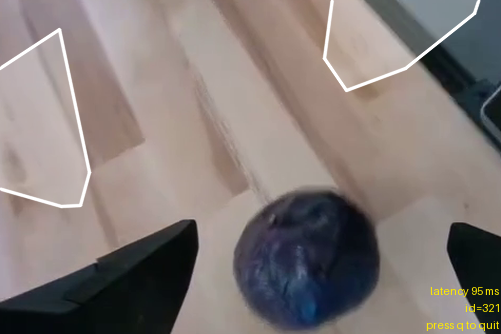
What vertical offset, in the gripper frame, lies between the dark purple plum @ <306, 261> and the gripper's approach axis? The vertical component of the dark purple plum @ <306, 261>'s offset from the gripper axis, in the wrist image, is 2.0 centimetres down.
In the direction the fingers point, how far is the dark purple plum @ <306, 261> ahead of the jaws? The forward distance from the fingertips along the approach axis to the dark purple plum @ <306, 261> is 1.8 centimetres.
